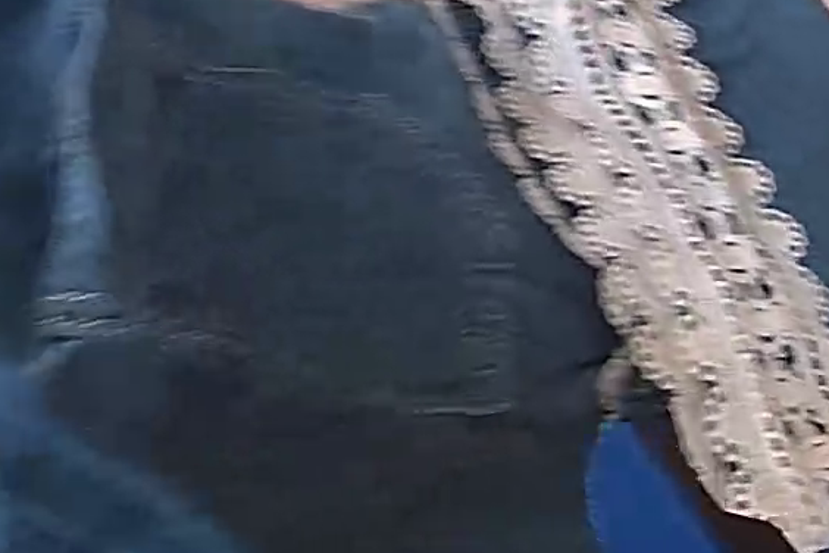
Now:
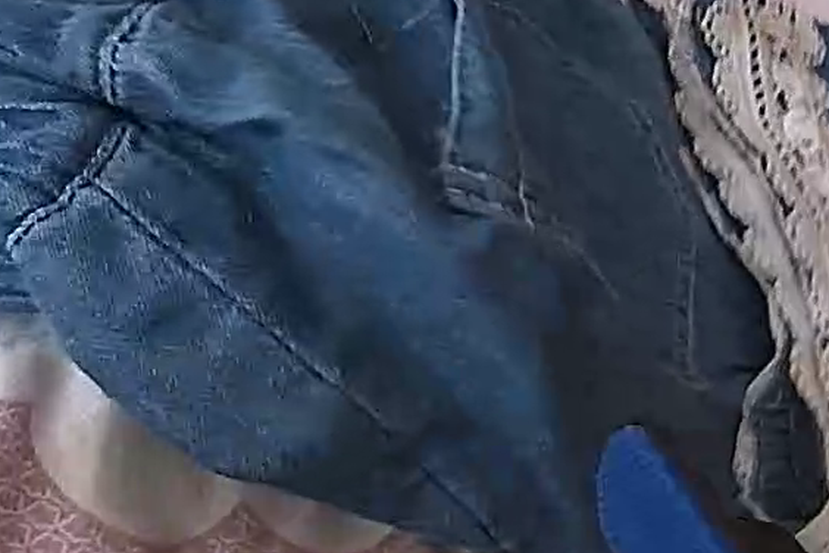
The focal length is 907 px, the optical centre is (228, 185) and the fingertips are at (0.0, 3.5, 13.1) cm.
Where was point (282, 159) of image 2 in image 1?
out of view
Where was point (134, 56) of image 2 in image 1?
out of view
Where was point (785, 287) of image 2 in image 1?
[629, 265]
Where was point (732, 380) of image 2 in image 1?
[577, 379]
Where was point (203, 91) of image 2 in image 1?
out of view
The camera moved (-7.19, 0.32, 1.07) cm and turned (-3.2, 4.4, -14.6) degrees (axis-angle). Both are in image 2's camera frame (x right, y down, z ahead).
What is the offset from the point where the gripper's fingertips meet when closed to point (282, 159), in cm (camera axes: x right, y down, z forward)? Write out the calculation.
Same point in image 1: out of view, so can't triangulate
Depth by eye ≈ 13.5 cm
Right of the camera = (x - centre x) · depth / focal length = (282 - 228) · 13.5 / 907 = 0.8 cm
Down from the camera = (y - centre y) · depth / focal length = (159 - 185) · 13.5 / 907 = -0.4 cm
Offset = (right, down, depth) - fingertips = (0.8, -0.4, 13.5) - (0.0, 3.5, 13.1) = (0.8, -3.9, 0.4) cm
If I closed now, would that point be between the fingertips? no
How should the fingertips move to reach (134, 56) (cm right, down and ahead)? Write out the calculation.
Same point in image 1: out of view, so can't triangulate
Depth by eye ≈ 13.3 cm
Right of the camera = (x - centre x) · depth / focal length = (134 - 228) · 13.3 / 907 = -1.4 cm
Down from the camera = (y - centre y) · depth / focal length = (56 - 185) · 13.3 / 907 = -1.9 cm
Offset = (right, down, depth) - fingertips = (-1.4, -1.9, 13.3) - (0.0, 3.5, 13.1) = (-1.4, -5.4, 0.2) cm
If I closed now, would that point be between the fingertips? no
